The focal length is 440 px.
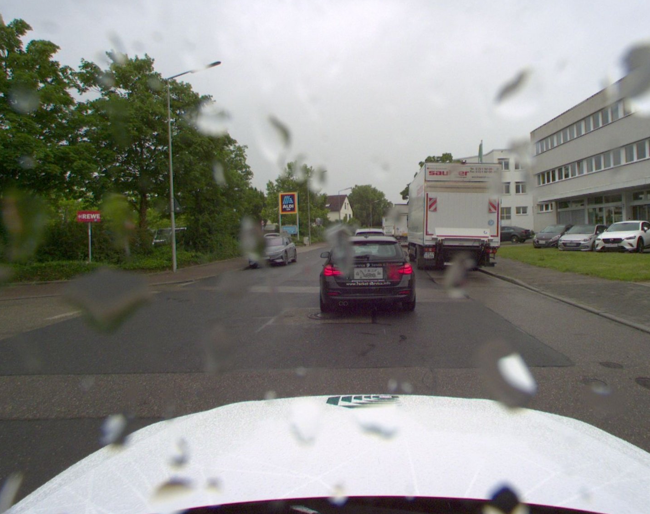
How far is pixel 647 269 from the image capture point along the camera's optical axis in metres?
11.7

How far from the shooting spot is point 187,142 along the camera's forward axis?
837 inches

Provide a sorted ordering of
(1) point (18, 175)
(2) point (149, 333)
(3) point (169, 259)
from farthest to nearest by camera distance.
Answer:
(3) point (169, 259) > (1) point (18, 175) > (2) point (149, 333)

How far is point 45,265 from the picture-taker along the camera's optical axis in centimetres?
1632

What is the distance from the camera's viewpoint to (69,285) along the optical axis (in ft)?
52.6

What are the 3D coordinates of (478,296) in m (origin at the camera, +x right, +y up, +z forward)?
(3.59, -0.90, 10.08)

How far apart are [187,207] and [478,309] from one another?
2092cm

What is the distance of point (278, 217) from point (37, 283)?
153ft

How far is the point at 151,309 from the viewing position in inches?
379

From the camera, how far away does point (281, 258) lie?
72.8 ft

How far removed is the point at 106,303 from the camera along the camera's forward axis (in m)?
11.3

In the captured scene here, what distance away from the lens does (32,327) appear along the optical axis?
27.3ft

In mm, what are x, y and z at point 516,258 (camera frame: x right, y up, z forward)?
(8614, -47, 19215)

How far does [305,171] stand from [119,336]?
57087 millimetres

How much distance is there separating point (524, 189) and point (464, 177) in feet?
189

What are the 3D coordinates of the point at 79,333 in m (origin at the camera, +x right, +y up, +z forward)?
(-3.88, -1.17, 7.46)

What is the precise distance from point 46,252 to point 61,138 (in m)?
4.71

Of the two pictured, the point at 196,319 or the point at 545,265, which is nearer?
the point at 196,319

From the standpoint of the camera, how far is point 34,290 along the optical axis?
14.8m

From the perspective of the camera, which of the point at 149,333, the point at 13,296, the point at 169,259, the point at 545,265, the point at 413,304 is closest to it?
the point at 149,333

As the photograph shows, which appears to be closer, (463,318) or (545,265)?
(463,318)

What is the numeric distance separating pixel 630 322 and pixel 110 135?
19.1 metres

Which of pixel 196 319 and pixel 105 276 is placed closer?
pixel 196 319
